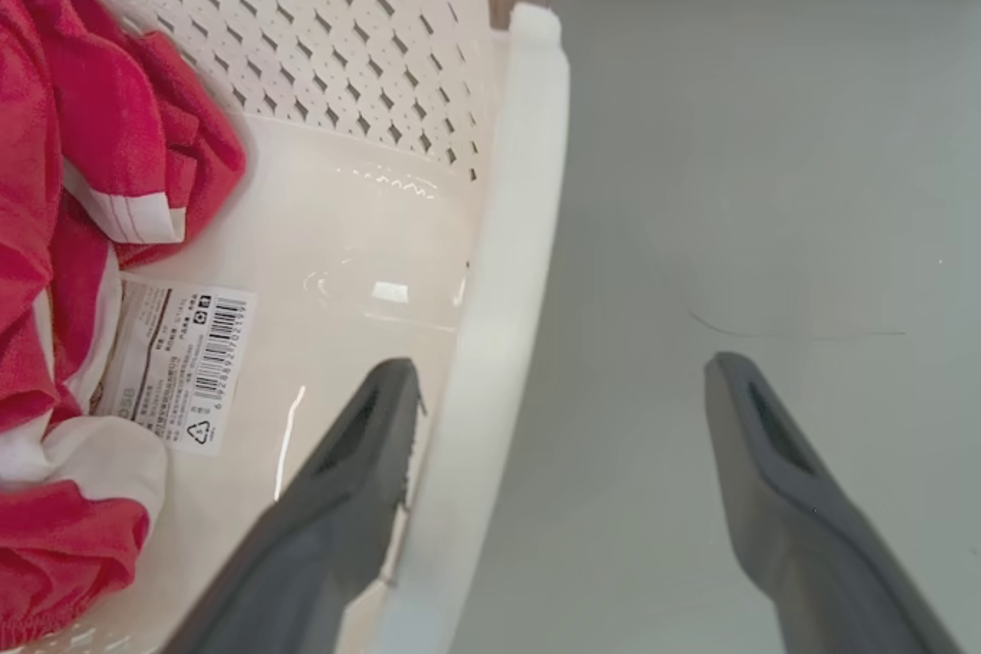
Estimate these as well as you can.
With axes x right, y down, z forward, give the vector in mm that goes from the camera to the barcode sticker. (-123, 29, 235)
